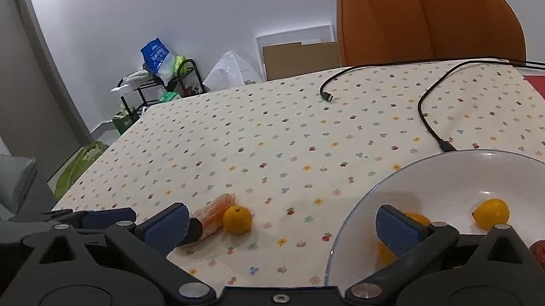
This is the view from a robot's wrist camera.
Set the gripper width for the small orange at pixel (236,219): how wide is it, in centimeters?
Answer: Close to 2.5 cm.
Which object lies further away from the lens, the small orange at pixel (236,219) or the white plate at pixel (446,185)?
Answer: That would be the small orange.
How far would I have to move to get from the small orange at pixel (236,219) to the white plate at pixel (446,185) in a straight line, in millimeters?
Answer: Approximately 170 mm.
